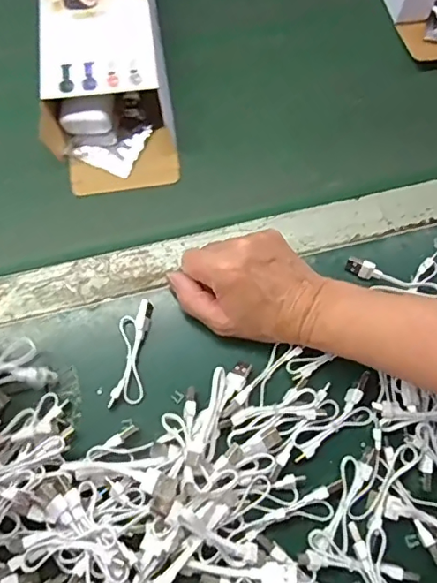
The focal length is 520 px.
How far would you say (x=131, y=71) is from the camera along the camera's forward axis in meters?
0.436

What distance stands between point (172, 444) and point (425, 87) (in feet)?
1.295

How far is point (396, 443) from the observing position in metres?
0.378

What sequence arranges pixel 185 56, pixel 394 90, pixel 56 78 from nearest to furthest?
pixel 56 78 → pixel 394 90 → pixel 185 56

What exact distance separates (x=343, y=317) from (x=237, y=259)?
83 mm

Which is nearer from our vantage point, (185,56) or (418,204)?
(418,204)

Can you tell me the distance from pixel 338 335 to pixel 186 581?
0.613 feet

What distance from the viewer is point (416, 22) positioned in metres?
0.509

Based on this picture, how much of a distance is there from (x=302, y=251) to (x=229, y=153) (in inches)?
6.04

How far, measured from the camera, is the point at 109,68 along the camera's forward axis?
1.436 feet

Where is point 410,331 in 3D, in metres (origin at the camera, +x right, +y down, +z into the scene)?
(0.121, 0.025, 0.325)

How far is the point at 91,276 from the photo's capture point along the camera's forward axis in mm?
432

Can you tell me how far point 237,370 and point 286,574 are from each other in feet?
0.436

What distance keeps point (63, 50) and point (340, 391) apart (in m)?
0.363

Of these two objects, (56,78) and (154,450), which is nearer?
(154,450)

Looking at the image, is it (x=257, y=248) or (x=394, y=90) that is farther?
(x=394, y=90)

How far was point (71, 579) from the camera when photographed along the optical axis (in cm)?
34.1

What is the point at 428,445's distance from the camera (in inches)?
14.62

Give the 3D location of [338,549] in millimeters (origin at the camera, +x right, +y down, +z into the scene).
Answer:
(80, 170, 357)

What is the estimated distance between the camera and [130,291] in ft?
1.407

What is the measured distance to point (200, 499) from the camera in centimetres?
34.5

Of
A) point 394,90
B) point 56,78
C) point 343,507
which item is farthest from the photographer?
point 394,90

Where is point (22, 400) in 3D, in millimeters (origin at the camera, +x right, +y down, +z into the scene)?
(-142, 78, 399)
